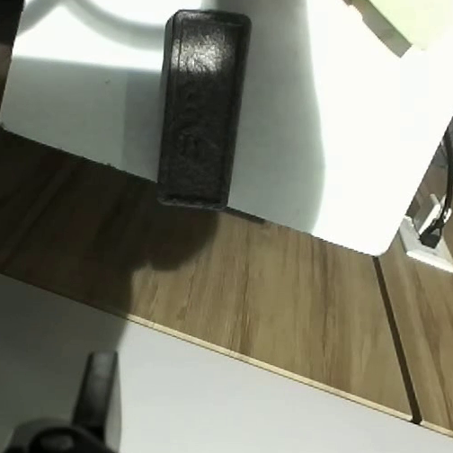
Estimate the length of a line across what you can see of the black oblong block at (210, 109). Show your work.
Real size ~ 5.2 cm
Endpoints: (163, 104), (238, 112)
Size in the image = sqrt((238 - 163)**2 + (112 - 104)**2) = 75 px
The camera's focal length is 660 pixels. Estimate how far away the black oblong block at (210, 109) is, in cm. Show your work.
Distance from the camera = focal length * real size / size in the image = 660 * 5.2 / 75 = 45.8 cm
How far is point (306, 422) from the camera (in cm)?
59.6
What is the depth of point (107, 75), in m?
0.463
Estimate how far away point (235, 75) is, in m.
0.446
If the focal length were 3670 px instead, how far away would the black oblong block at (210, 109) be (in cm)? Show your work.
Distance from the camera = focal length * real size / size in the image = 3670 * 5.2 / 75 = 254.5 cm
